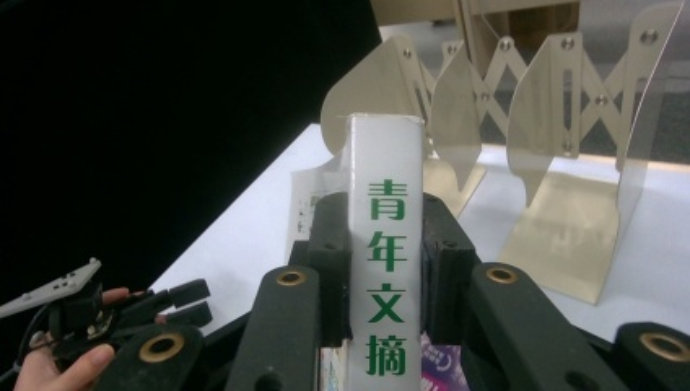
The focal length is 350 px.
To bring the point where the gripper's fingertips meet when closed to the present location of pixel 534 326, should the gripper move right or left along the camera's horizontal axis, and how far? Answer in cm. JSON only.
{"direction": "right", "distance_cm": 2.1}

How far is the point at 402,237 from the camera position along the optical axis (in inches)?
3.47

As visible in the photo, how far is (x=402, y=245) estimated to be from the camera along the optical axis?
8.8 cm

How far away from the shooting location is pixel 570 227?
330 mm

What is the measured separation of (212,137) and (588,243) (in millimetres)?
1310

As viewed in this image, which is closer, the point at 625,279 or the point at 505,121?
the point at 625,279

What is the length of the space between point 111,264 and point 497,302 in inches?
54.78

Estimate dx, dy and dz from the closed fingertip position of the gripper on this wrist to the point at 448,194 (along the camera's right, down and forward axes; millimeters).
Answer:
(114, -12, 307)

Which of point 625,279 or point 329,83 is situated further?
point 329,83

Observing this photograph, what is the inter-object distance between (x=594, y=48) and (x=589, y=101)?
1656mm

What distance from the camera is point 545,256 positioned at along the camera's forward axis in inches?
12.68

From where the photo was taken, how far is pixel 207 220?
1.426 metres

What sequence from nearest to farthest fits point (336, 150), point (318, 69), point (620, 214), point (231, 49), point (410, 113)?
point (620, 214) → point (336, 150) → point (410, 113) → point (231, 49) → point (318, 69)

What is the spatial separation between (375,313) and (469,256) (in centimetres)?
2.6

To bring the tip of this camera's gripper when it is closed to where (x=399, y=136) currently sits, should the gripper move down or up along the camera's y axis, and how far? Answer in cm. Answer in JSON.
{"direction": "up", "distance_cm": 2.4}

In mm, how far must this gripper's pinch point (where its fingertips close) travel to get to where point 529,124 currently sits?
253

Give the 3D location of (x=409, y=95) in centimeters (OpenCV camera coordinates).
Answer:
(7.7, -12.1, 41.7)

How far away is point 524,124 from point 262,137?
54.15 inches

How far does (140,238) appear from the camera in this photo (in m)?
1.231

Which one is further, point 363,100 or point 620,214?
point 363,100

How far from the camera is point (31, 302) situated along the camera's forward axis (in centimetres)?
32.5

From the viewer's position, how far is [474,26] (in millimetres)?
1533

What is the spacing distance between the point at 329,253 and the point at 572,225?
0.337 m

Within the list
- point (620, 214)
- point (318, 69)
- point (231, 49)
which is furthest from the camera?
point (318, 69)

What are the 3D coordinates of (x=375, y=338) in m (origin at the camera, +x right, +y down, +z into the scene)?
(0.007, 0.034, 0.085)

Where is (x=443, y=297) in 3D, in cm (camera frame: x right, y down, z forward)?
(2.2, 2.2, 7.9)

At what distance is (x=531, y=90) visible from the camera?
28.6 cm
